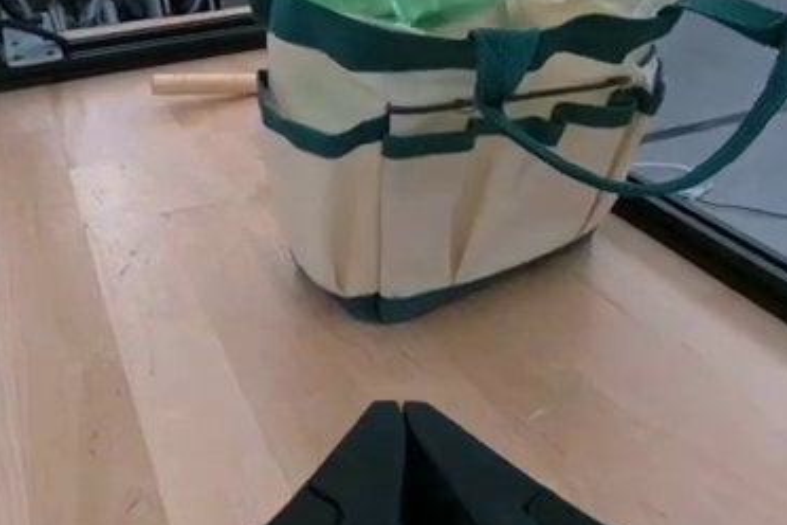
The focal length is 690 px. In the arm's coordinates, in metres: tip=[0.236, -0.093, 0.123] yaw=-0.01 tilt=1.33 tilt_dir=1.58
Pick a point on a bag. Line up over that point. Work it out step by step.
Bag: pixel (455, 134)
Spot straight below the gripper: below the image
Offset right in the image ≈ 0.038 m
Offset up in the image ≈ 0.182 m
Image right, in the arm's axes = (cos(yaw), sin(yaw)) = (cos(-0.01), sin(-0.01)) = (1.000, -0.010)
Image up, in the arm's axes = (-sin(yaw), cos(yaw)) = (0.010, 1.000)
Move = offset right × image right + offset up × image up = 0.038 × (1.000, -0.010) + 0.182 × (0.010, 1.000) = (0.040, 0.182) m
Goal = tip + move = (0.236, -0.093) + (0.040, 0.182) = (0.276, 0.089) m
Length of the move = √(0.040² + 0.182²) = 0.186 m
Lined up to begin with (within 0.02 m)? 0.186 ≥ 0.02, so no
